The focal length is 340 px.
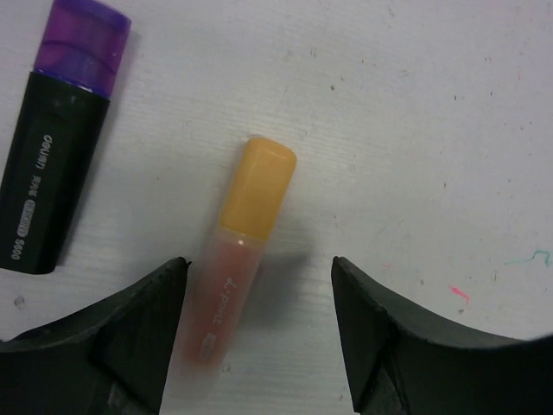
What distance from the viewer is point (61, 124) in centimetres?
12.3

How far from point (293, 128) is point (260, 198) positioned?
3.9 centimetres

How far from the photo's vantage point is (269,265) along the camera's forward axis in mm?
162

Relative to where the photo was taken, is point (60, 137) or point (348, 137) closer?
point (60, 137)

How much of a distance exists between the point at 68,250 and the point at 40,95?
61mm

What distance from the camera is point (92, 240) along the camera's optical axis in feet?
0.464

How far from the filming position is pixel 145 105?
14.2 centimetres

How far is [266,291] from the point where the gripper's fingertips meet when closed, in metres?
0.021

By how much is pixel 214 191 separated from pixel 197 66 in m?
0.055

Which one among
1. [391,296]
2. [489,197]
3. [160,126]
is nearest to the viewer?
[391,296]

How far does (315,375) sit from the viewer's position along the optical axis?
0.174 metres

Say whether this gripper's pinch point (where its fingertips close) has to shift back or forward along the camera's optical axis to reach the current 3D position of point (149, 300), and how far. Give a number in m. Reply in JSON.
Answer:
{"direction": "back", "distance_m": 0.044}

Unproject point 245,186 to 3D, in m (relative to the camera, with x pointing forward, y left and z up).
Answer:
(0.145, 0.015, 0.010)

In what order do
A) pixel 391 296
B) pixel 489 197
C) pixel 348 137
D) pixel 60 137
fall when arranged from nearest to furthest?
pixel 391 296 → pixel 60 137 → pixel 348 137 → pixel 489 197

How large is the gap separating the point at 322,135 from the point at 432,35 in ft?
0.264

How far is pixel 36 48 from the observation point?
0.130 metres

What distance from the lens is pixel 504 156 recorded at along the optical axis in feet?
0.626

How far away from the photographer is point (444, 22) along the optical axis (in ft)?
0.570

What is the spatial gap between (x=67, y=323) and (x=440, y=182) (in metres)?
0.176

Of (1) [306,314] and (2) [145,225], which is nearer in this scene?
(2) [145,225]

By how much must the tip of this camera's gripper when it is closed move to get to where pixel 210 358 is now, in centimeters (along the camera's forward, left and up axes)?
(0.4, 2.4, -4.3)

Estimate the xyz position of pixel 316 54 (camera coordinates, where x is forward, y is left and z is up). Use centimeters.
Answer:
(15.8, -1.6, 7.4)

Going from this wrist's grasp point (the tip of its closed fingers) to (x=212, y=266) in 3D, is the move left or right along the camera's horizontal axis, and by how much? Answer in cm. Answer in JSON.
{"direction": "left", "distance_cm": 2.2}

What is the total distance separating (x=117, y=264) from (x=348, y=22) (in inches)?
6.08

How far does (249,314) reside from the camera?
161 mm

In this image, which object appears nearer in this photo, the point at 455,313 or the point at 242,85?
the point at 242,85

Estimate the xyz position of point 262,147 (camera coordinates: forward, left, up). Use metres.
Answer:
(0.146, 0.009, 0.027)
